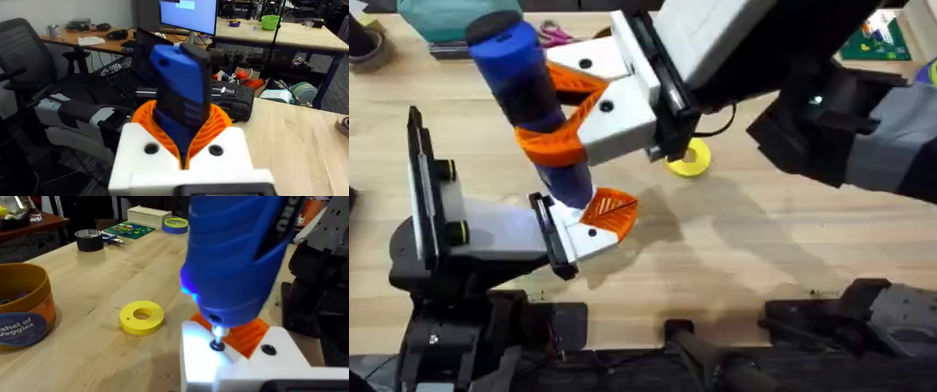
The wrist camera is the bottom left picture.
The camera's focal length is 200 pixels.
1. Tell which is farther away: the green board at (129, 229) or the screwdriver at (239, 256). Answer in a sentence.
Of the green board at (129, 229) and the screwdriver at (239, 256), the one farther from the camera is the green board.
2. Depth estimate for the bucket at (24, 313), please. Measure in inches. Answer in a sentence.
Seen from the camera, the bucket at (24, 313) lies at a depth of 12 in.
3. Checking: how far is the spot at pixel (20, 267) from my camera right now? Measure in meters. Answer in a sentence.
The spot at pixel (20, 267) is at a depth of 0.37 m.
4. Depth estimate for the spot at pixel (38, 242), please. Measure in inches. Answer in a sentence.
The spot at pixel (38, 242) lies at roughly 120 in from the camera.
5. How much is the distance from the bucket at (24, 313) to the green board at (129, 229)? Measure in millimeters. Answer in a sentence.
A straight line from the bucket at (24, 313) to the green board at (129, 229) would be 645 mm long.
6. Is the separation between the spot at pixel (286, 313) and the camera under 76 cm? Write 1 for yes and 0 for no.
1
